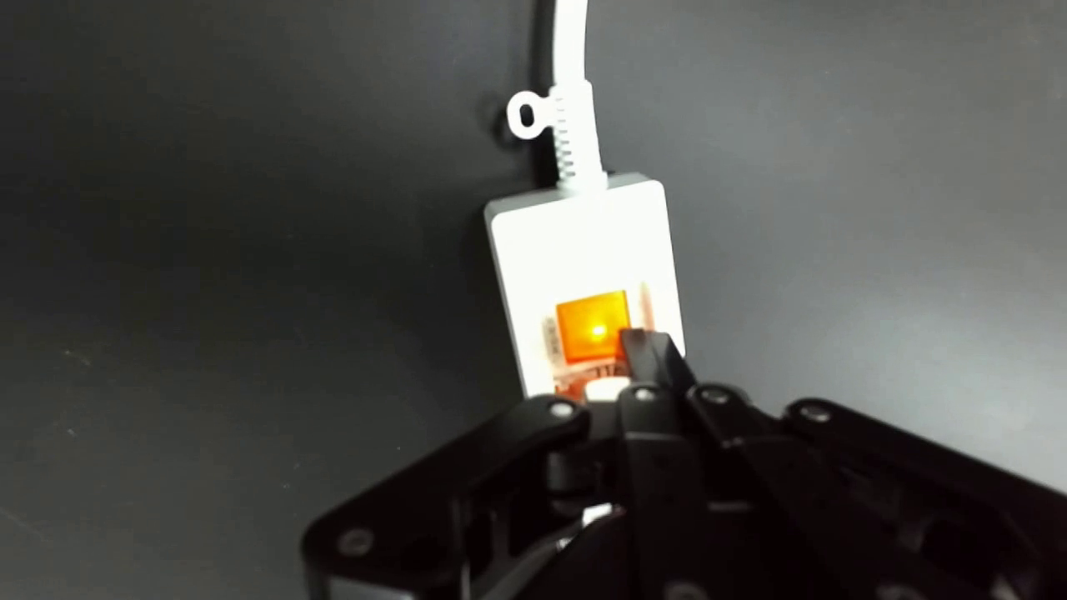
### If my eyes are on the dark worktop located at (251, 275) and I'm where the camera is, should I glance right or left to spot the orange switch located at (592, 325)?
Right.

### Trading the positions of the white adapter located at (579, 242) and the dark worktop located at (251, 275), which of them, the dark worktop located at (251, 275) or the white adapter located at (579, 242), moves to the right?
The dark worktop.

